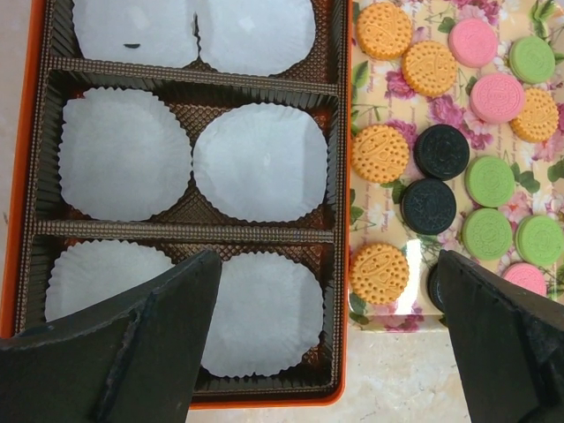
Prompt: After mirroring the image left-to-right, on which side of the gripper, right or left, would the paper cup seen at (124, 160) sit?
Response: right

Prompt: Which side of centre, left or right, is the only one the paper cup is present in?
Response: left

